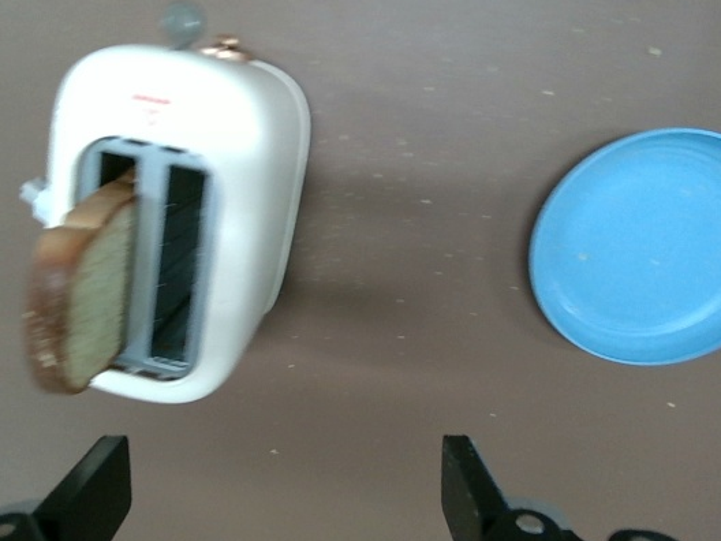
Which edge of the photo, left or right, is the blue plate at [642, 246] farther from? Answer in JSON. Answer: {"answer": "left"}
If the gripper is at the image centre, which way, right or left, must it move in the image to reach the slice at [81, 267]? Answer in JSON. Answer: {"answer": "left"}
